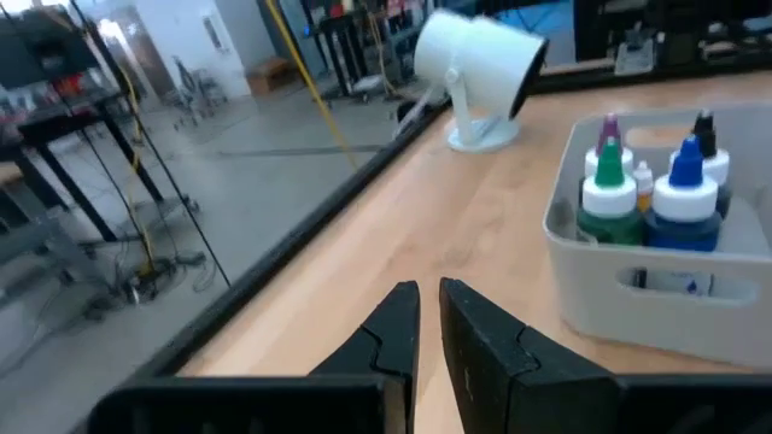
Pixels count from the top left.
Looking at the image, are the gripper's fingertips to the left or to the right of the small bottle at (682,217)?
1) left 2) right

1)

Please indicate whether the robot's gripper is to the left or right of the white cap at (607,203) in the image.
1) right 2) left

2)

